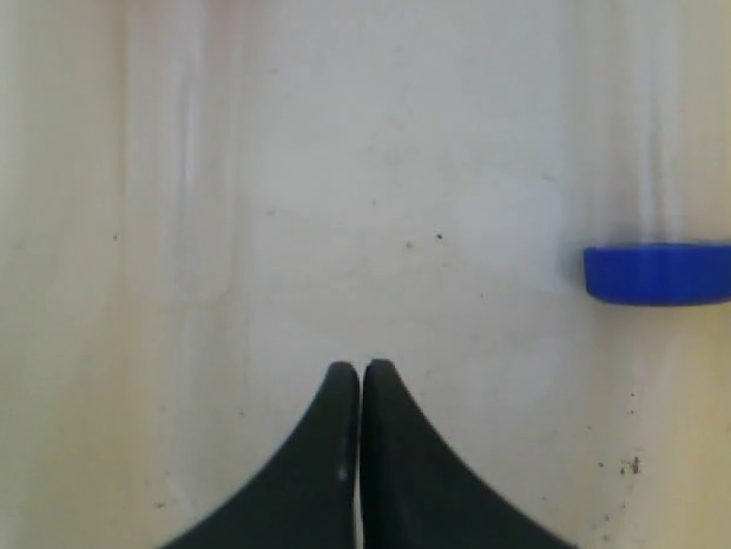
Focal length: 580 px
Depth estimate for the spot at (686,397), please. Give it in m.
Roughly 0.156m.
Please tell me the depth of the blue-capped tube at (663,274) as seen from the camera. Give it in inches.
About 5.2in from the camera.
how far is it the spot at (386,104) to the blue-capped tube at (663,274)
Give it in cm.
Approximately 8.0cm.
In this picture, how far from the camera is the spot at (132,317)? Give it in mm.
166mm.
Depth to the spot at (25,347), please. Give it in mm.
It's 180mm away.
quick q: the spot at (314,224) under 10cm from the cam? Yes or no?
no
